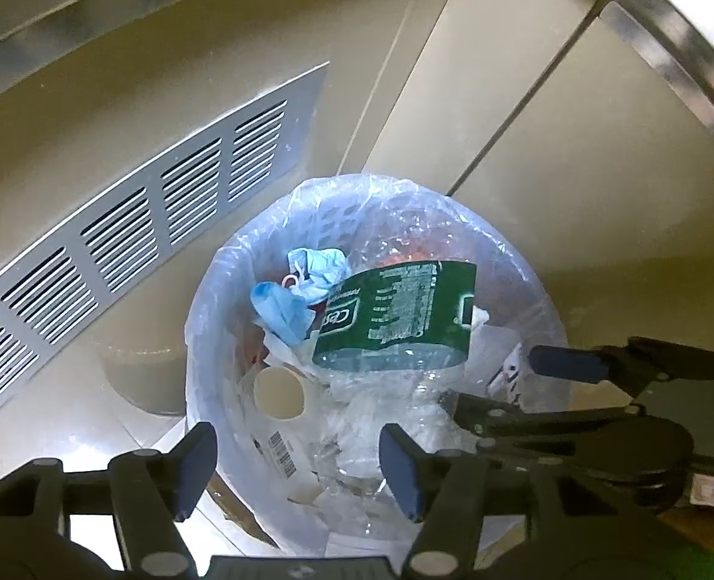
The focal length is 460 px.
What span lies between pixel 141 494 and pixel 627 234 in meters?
0.226

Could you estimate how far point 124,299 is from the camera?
0.196 metres

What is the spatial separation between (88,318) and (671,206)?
26.4 cm

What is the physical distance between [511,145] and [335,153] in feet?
0.377

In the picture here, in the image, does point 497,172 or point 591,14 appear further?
point 497,172

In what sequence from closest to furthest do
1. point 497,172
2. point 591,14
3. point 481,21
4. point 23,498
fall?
1. point 23,498
2. point 591,14
3. point 481,21
4. point 497,172

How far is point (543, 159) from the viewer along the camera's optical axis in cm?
21.1

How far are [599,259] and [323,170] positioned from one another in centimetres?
17.7

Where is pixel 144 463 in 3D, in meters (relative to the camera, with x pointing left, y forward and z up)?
(0.047, 0.089, -0.039)

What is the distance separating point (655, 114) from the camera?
0.147 metres

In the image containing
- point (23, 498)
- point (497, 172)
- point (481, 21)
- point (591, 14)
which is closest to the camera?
point (23, 498)

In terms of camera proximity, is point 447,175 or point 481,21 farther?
point 447,175

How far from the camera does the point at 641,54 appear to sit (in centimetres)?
13.4

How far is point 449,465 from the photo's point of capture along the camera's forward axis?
0.320 feet

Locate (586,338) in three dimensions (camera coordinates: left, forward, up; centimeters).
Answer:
(-14.8, 26.9, -2.8)

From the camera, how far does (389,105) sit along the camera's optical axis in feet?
0.831

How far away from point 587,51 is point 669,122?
0.043 metres

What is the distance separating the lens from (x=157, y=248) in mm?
189

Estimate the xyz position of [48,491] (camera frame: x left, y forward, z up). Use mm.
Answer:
(57, 66, -38)

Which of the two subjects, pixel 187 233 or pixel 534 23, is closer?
pixel 534 23

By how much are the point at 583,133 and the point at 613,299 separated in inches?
3.89

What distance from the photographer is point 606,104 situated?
0.162m

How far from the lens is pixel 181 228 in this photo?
0.194 metres
